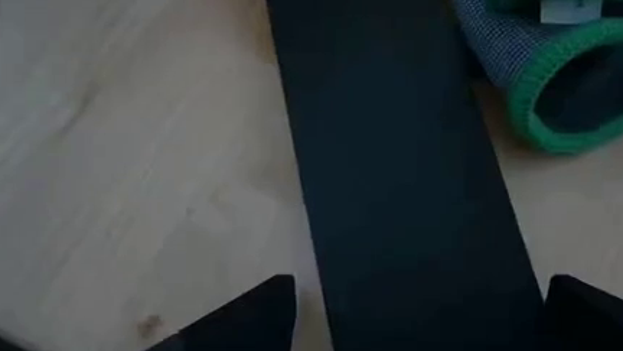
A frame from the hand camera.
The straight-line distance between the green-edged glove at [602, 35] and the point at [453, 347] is 8.3cm.
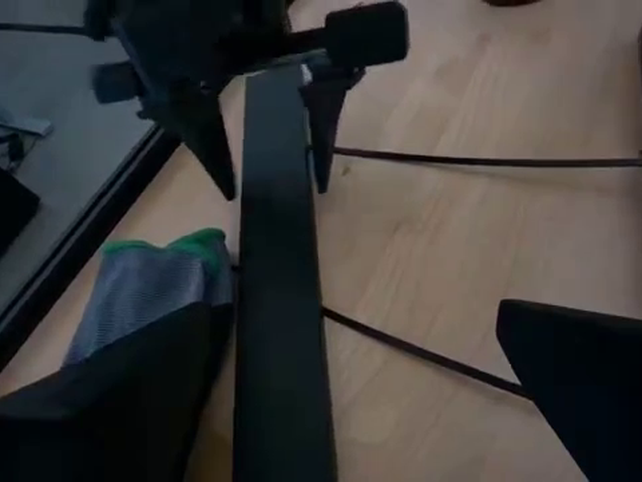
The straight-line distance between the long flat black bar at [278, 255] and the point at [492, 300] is 12.7cm.
